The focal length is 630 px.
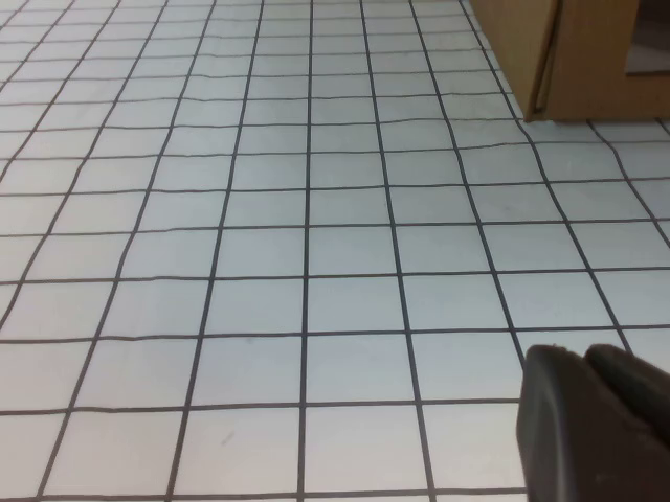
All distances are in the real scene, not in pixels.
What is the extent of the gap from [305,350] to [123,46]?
362 mm

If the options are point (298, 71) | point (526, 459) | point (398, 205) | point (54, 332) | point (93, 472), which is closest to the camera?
point (526, 459)

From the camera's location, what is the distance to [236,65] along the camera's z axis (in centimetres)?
49.4

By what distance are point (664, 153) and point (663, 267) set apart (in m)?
0.110

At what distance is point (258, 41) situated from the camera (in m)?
0.529

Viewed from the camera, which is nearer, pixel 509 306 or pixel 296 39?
pixel 509 306

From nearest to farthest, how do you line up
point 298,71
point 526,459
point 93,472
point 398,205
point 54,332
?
point 526,459
point 93,472
point 54,332
point 398,205
point 298,71

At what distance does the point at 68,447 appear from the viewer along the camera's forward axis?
0.244 metres

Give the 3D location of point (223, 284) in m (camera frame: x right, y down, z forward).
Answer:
(-0.051, 0.012, 0.310)

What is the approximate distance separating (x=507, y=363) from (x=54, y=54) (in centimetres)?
43.5

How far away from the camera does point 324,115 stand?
1.422 ft

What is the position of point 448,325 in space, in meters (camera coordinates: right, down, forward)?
(0.055, 0.030, 0.288)

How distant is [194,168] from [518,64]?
0.745ft

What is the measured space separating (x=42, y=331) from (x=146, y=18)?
0.375 meters

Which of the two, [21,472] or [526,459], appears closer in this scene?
[526,459]

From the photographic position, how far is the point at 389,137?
41.1 centimetres

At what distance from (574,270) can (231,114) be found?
0.247 m

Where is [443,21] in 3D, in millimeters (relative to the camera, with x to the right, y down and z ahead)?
(100, -207, 554)

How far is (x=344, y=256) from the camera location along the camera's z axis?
0.324 m

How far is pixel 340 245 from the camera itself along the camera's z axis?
0.331m

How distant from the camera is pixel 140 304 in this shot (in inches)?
11.84

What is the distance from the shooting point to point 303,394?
0.855 feet

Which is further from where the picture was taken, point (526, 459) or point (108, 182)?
point (108, 182)
